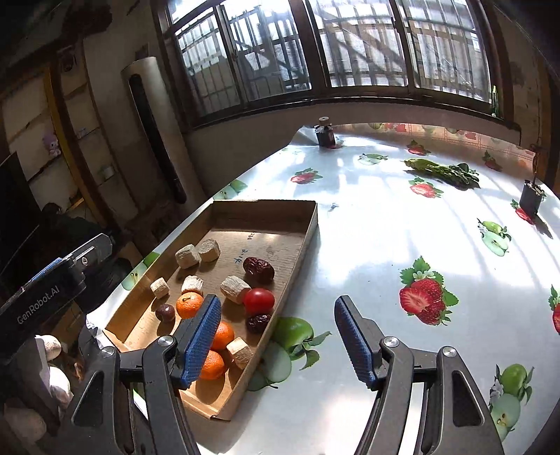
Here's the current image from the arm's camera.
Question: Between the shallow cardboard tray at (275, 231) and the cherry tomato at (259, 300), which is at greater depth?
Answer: shallow cardboard tray

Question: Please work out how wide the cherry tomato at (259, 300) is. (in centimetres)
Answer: 3.3

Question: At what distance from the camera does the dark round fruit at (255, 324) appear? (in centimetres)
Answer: 20.3

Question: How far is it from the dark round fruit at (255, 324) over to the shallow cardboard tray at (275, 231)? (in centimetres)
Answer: 16.7

